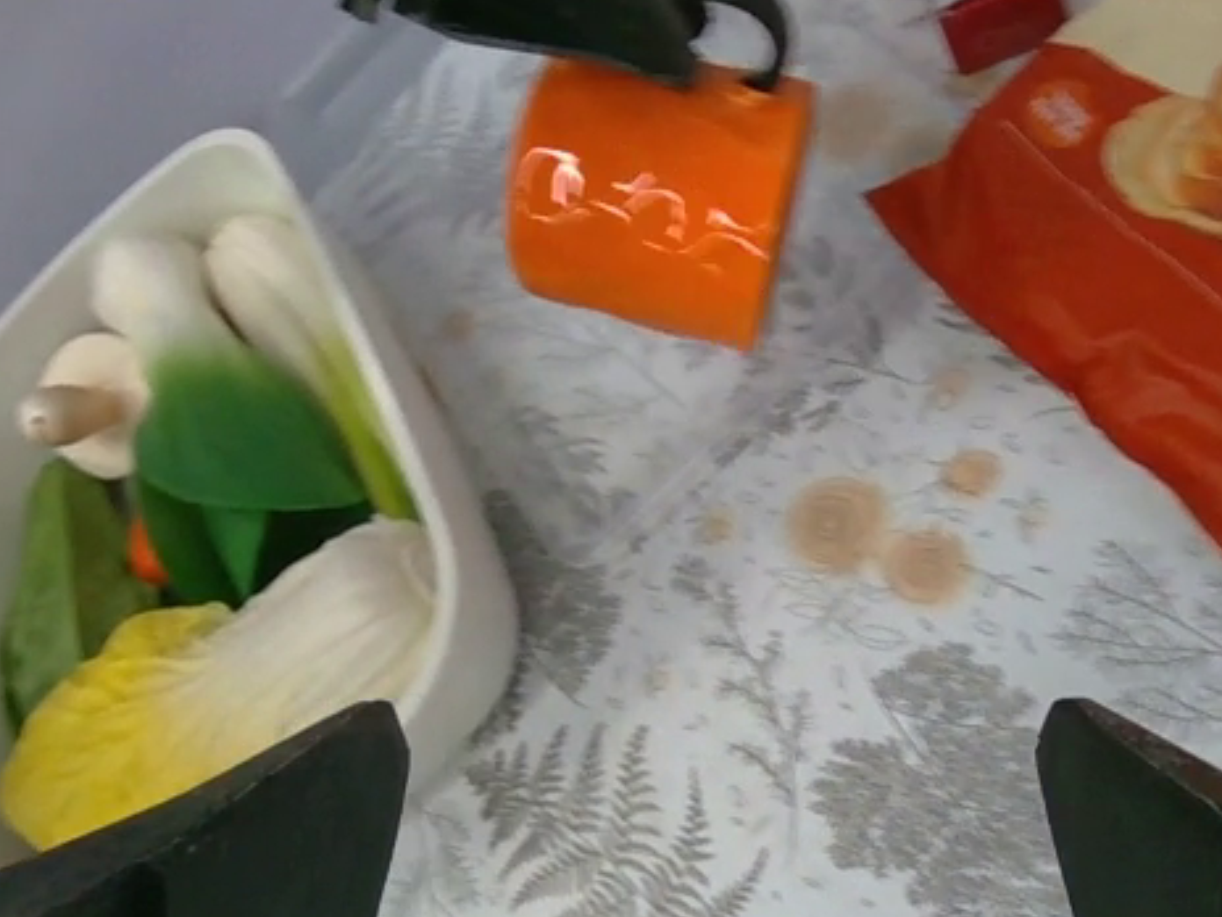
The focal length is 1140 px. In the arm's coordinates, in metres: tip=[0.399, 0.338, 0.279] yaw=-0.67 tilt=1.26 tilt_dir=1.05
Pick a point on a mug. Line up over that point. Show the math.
Mug: at (657, 164)
Spot straight below the gripper: (1062, 890)
Error right in the picture ≈ -0.074 m
Error up in the picture ≈ 0.203 m
Picture right, in the arm's axes = (cos(yaw), sin(yaw)) = (cos(-0.67), sin(-0.67)) = (0.784, -0.621)
Picture up, in the arm's axes = (-sin(yaw), cos(yaw)) = (0.621, 0.784)
Move = error right × picture right + error up × picture up = -0.074 × (0.784, -0.621) + 0.203 × (0.621, 0.784) = (0.068, 0.205) m
Target = tip + move = (0.399, 0.338) + (0.068, 0.205) = (0.467, 0.543) m
Length of the move = √(0.068² + 0.205²) = 0.216 m
Lined up before the move (within 0.02 m)? 0.216 ≥ 0.02, so no
